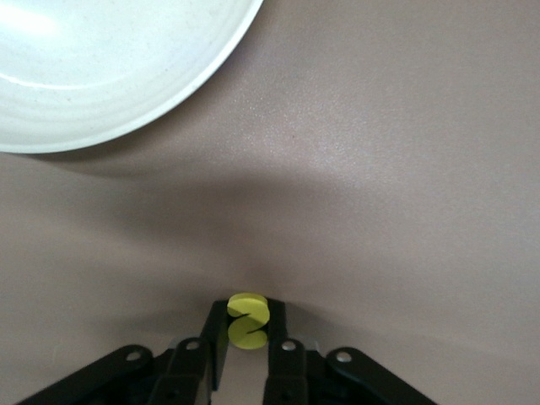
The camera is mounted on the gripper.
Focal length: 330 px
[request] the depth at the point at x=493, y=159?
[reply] approximately 153 millimetres
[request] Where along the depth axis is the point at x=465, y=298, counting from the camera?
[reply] approximately 159 millimetres
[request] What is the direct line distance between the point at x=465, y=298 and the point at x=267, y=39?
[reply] approximately 155 millimetres
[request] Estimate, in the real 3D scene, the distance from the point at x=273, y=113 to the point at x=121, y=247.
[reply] approximately 96 millimetres
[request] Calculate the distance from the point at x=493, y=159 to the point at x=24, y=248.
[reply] approximately 226 millimetres
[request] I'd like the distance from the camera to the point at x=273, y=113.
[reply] approximately 150 millimetres
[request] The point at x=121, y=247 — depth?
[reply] approximately 154 millimetres
